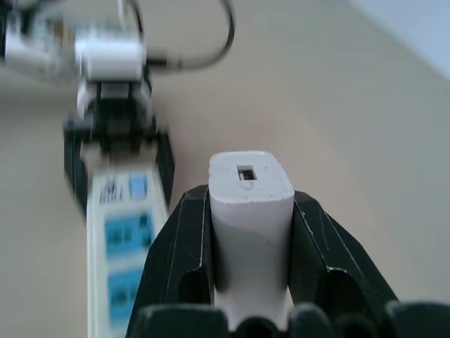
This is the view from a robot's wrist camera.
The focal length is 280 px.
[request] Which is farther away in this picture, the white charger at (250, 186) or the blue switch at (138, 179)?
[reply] the blue switch
